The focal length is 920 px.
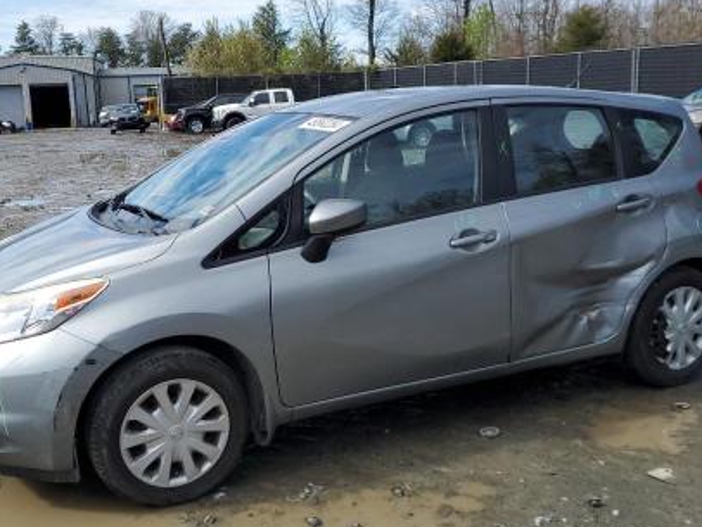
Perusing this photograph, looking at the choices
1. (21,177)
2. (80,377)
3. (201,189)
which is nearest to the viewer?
(80,377)

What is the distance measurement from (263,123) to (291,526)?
224cm

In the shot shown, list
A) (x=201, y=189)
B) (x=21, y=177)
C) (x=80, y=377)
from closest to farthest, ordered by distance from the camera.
(x=80, y=377) → (x=201, y=189) → (x=21, y=177)

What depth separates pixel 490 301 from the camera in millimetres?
4537

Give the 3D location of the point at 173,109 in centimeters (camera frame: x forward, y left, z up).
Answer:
(4863, 934, 808)

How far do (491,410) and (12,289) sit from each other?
259 cm

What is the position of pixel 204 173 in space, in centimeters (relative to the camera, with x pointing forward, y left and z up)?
(472, 75, 46)

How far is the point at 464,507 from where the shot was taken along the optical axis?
3921mm

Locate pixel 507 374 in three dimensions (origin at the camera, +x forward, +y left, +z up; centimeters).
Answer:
(474, -81, -57)

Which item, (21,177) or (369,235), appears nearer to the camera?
(369,235)

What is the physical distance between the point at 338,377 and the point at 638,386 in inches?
82.3

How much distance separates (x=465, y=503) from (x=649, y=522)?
76cm

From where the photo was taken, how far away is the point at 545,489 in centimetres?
406

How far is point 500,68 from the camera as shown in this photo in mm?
40558

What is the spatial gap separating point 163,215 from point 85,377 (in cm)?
102

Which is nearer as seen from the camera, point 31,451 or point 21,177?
point 31,451

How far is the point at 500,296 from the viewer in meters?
4.57

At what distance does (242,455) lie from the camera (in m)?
4.33

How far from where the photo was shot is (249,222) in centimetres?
405

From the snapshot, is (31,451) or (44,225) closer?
(31,451)

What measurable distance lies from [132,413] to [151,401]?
0.10 metres

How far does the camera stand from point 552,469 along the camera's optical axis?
428 centimetres

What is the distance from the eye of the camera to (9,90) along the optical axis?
7074 cm
